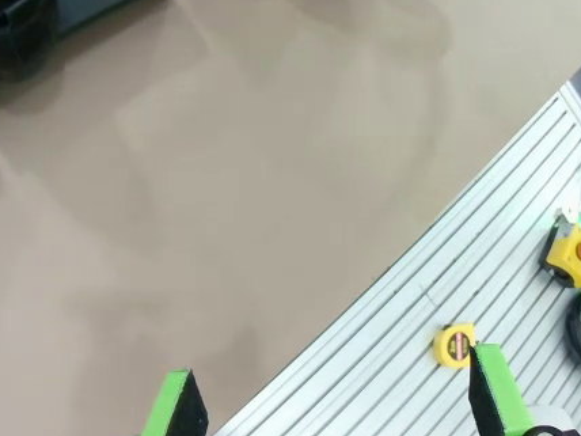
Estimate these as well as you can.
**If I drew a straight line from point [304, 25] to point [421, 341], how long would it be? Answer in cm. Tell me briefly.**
My estimate is 43.0 cm.

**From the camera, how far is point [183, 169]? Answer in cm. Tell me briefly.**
Point [183, 169] sits about 43.6 cm away.

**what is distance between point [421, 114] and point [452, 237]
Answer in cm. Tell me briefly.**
Straight line: 22.2 cm.

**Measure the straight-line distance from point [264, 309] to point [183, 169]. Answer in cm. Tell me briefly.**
Around 14.5 cm, point to point.

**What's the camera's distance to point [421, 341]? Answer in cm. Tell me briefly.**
Roughly 63.5 cm from the viewpoint.

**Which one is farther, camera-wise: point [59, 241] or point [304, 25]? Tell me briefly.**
Point [304, 25] is the more distant one.

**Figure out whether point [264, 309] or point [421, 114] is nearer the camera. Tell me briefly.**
Closer: point [264, 309]

